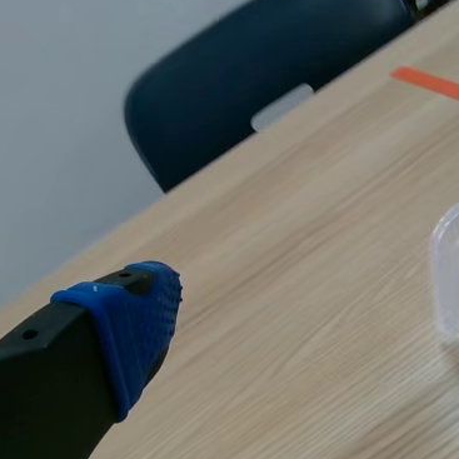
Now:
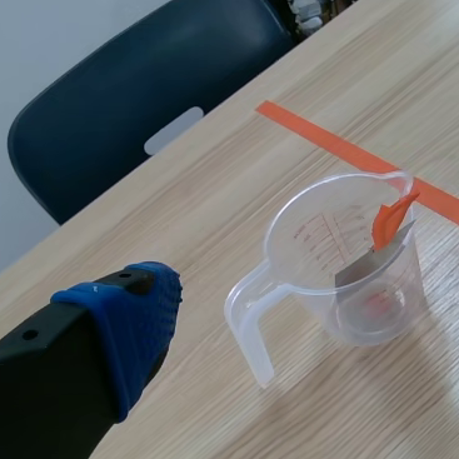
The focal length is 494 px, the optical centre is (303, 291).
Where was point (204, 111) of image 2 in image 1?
[314, 88]
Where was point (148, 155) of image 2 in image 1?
[254, 130]
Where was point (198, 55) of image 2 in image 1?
[316, 29]
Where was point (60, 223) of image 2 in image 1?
[165, 191]
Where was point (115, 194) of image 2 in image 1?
[236, 157]
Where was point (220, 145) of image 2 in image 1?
[353, 109]
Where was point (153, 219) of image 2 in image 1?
[283, 178]
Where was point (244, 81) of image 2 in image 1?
[360, 59]
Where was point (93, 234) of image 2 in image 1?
[214, 194]
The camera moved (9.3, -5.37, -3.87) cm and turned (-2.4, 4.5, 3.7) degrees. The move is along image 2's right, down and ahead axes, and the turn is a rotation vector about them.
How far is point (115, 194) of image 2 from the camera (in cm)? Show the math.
In image 1: (236, 157)
Lens distortion: small
Without the rotation = (236, 157) rotated by (2.4, -4.5, -3.7) degrees = (185, 138)
Disparity in x = 185 − 115 = 70 px
Pixels from centre = 185 − 303 = -118 px
Depth = (focal length × move right − pixels from centre × move ahead) ÷ disparity = (494 × 9.3 − (-118) × (-3.87)) ÷ 70 = (4594.2 − 456.66) ÷ 70 = 4137.54 ÷ 70 = 59.1 cm
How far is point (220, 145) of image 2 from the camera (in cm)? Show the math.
In image 1: (353, 109)
Lens distortion: small
Without the rotation = (353, 109) rotated by (2.4, -4.5, -3.7) degrees = (302, 84)
Disparity in x = 302 − 220 = 82 px
Pixels from centre = 302 − 303 = -1 px
Depth = (focal length × move right − pixels from centre × move ahead) ÷ disparity = (494 × 9.3 − (-1) × (-3.87)) ÷ 82 = (4594.2 − 3.87) ÷ 82 = 4590.33 ÷ 82 = 56.0 cm
